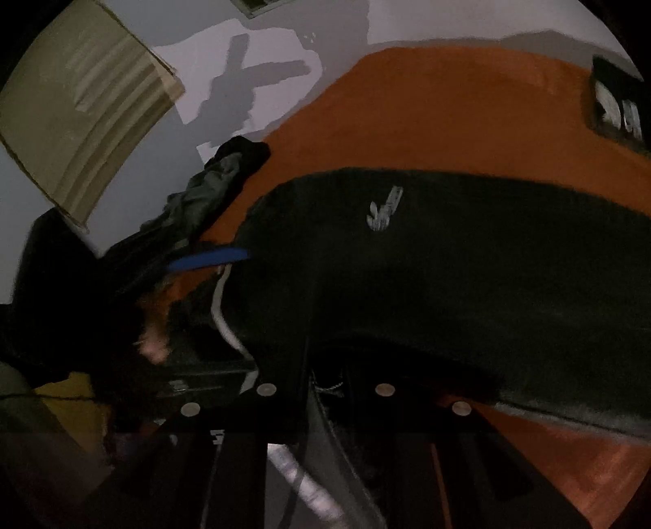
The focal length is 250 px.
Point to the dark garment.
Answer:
[447, 265]

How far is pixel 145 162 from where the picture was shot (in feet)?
2.218

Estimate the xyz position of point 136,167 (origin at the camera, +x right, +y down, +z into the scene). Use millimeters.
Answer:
(-691, -393, 667)

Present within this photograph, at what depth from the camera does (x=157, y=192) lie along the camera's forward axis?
2.508ft

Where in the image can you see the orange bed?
(447,109)

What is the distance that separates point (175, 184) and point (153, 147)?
17.9 cm

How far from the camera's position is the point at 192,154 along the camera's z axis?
75.5 centimetres

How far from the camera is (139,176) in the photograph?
0.692 metres

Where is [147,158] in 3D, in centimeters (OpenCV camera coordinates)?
(-64.7, -42.3, 67.0)

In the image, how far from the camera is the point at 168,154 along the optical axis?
0.706 m

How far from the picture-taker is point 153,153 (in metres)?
0.673

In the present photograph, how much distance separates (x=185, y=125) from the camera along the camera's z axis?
67.6 cm

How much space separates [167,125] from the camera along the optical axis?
64.0cm
